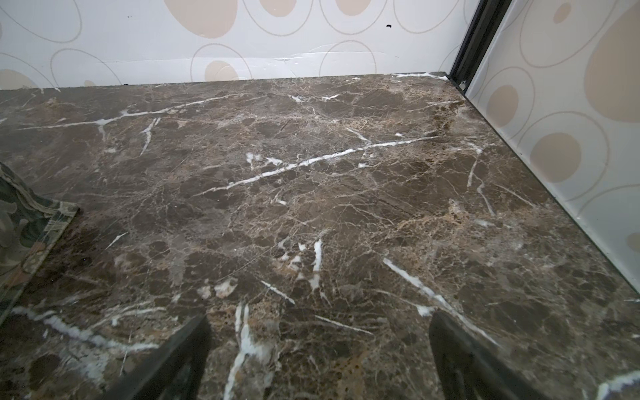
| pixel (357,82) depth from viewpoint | 35 cm |
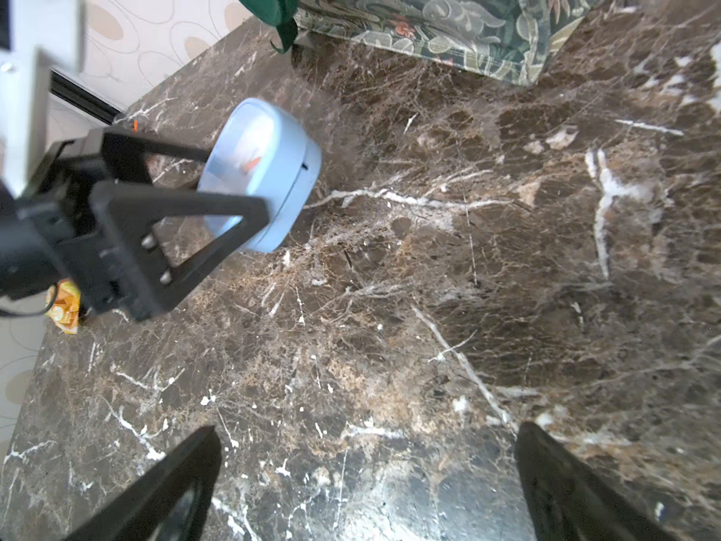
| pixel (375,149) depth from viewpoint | 26 cm |
